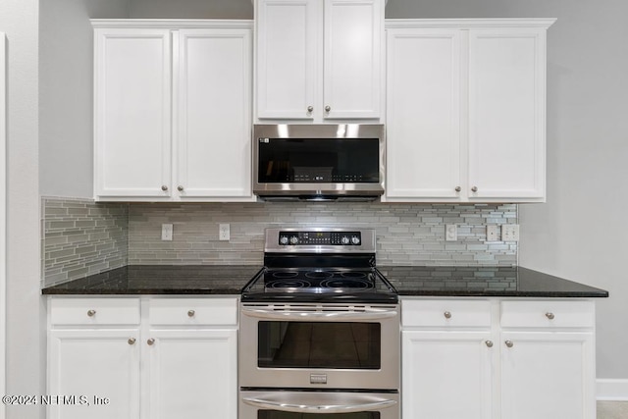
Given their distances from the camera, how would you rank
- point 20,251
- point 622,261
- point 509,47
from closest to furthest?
point 20,251 → point 509,47 → point 622,261

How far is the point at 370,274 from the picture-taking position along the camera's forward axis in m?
2.11

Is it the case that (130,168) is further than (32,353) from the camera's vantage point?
Yes

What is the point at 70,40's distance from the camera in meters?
1.83

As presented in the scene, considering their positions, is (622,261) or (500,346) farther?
(622,261)

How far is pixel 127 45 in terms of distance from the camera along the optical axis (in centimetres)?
198

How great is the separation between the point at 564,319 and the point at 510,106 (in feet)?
3.74

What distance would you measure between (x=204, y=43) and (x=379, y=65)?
1.00 metres

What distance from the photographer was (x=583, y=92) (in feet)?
7.61

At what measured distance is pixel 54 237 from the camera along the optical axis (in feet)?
5.60

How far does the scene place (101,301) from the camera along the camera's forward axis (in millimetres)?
1665

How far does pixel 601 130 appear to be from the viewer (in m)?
2.31

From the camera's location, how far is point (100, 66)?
1.97 meters

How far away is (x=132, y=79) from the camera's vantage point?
198cm

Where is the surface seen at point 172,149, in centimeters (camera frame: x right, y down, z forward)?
(-81, -34, 200)

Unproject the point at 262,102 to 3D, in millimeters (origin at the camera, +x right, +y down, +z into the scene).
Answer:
(-288, -598, 1948)

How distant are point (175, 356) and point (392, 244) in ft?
4.73

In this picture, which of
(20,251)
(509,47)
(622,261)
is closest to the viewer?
(20,251)

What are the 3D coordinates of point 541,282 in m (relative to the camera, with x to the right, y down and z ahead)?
(1.21, 0.39, 1.85)

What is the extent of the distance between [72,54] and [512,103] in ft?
7.88

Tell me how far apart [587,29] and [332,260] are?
2297mm

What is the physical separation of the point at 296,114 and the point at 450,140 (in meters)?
0.88

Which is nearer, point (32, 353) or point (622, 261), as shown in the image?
point (32, 353)
